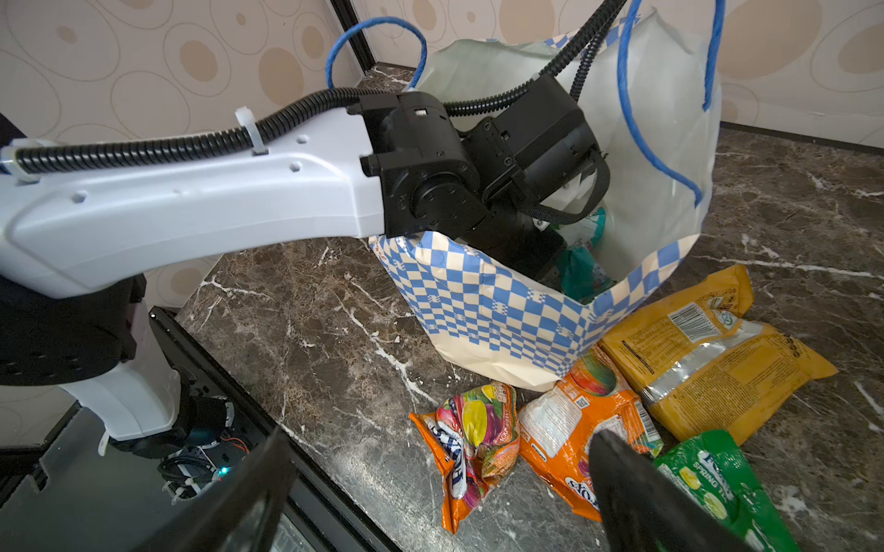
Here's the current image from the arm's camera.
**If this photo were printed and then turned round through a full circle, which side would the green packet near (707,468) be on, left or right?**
right

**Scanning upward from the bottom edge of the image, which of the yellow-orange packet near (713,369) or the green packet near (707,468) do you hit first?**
the green packet

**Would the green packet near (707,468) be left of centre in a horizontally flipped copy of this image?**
yes

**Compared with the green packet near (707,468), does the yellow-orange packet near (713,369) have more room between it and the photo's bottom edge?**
yes

